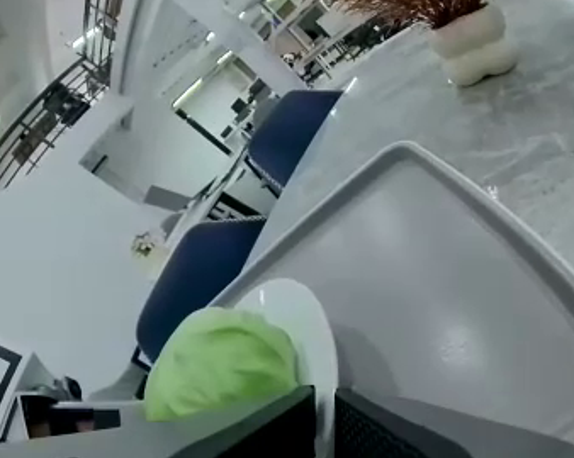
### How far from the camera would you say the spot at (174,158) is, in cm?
Approximately 498.6 centimeters.

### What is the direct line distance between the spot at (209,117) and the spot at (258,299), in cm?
Approximately 657.4 centimeters.

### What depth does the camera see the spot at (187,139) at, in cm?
Approximately 527.6 centimeters.

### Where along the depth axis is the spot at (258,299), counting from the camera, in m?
Approximately 0.162 meters.

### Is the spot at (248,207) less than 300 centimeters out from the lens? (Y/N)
Y.

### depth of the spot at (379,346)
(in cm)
Approximately 13.6 centimeters.

